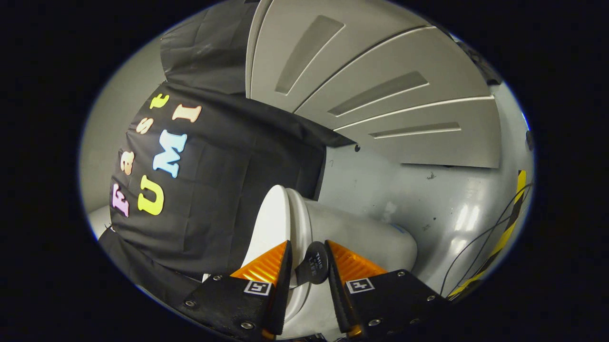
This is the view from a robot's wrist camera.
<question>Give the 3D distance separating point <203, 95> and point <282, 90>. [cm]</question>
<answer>~110.7 centimetres</answer>
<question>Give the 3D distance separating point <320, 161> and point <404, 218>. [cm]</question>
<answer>~76.6 centimetres</answer>
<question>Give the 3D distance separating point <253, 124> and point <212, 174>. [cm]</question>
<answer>~48.1 centimetres</answer>
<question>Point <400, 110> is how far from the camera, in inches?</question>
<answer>~6.9 inches</answer>
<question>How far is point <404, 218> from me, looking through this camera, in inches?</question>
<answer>~16.6 inches</answer>
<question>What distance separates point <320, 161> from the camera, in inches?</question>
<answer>~43.2 inches</answer>
